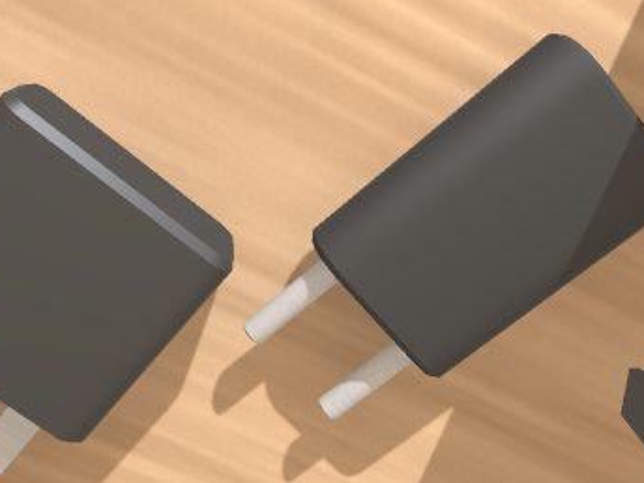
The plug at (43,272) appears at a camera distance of 11 cm.
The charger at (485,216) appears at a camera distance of 11 cm.
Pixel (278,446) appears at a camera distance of 14 cm.
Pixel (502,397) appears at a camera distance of 14 cm.
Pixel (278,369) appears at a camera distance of 14 cm.
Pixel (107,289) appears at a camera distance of 11 cm.
